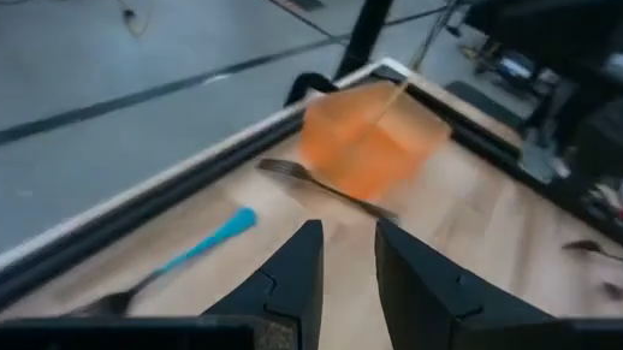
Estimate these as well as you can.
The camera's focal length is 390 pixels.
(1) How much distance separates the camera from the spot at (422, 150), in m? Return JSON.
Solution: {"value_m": 0.496}
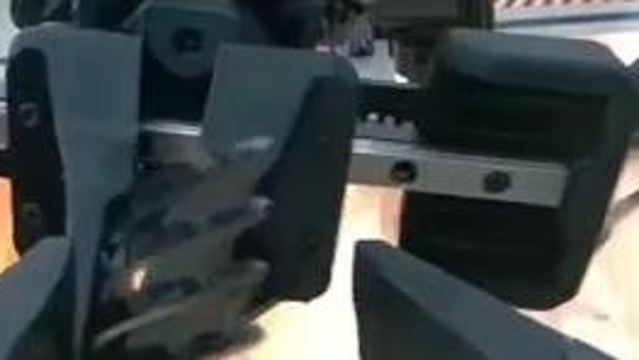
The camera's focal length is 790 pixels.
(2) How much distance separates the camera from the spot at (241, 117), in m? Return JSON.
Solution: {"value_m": 0.156}
